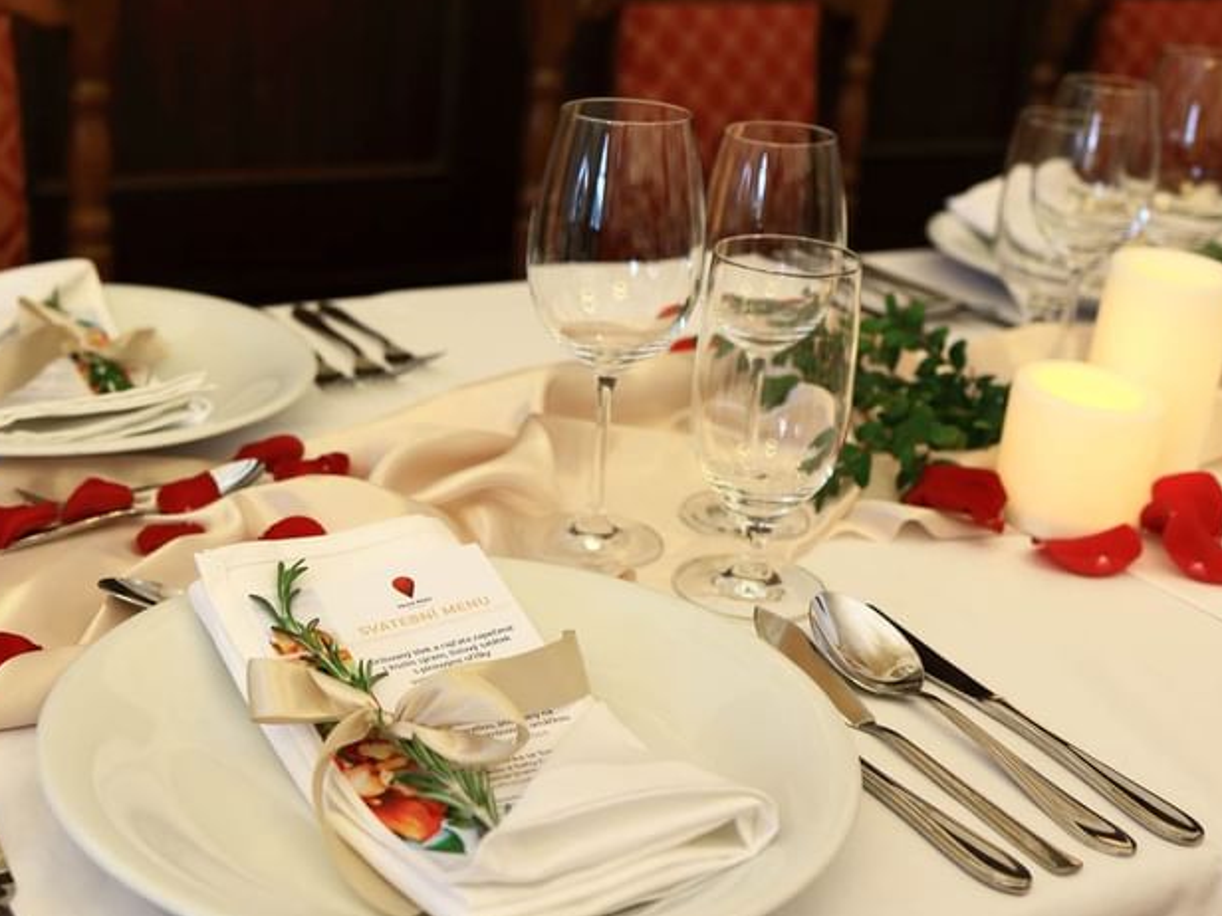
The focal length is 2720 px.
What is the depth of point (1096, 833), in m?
1.039
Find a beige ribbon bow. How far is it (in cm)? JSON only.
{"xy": [413, 720], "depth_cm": 101.9}
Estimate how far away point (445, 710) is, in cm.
101.8
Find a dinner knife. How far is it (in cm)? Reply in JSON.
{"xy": [1064, 748], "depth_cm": 109.6}
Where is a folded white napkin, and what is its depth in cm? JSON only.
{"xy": [550, 813], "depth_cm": 94.7}
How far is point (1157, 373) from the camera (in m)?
1.382
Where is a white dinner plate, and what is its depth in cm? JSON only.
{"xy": [264, 845], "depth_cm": 100.6}
